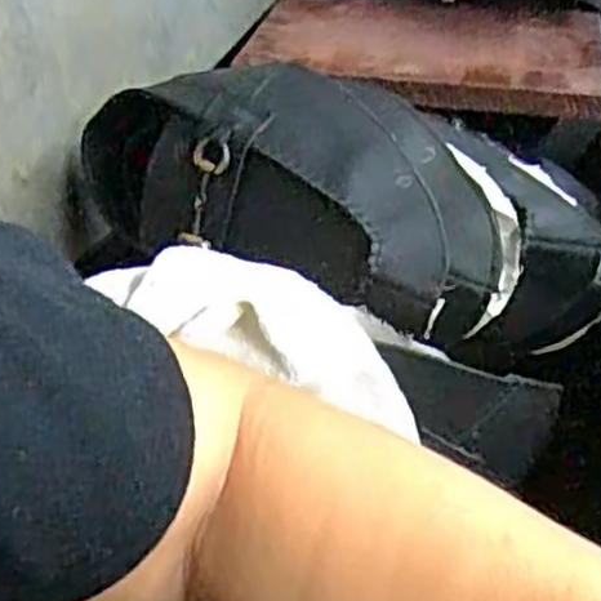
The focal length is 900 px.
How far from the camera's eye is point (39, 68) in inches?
23.39

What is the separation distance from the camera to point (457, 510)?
0.255 meters

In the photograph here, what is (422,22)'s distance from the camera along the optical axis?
75.9 centimetres

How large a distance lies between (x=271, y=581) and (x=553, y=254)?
281mm

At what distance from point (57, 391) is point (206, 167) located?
1.028 ft

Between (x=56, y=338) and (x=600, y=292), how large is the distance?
0.367 meters

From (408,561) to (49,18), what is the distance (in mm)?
462

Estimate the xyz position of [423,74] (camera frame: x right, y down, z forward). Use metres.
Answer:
(0.093, -0.167, 0.658)

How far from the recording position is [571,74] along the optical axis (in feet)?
2.106

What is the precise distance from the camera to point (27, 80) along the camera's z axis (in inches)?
23.24

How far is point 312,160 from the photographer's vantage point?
504 mm

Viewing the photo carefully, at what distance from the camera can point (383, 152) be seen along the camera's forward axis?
0.513 m

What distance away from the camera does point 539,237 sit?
484 millimetres

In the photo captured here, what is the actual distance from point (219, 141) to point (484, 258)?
16.5 cm

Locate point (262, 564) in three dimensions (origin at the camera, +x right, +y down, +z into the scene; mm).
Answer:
(-10, 77, 266)

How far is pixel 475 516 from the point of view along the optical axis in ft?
0.833

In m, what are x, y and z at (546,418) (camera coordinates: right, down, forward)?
(0.144, 0.069, 0.513)
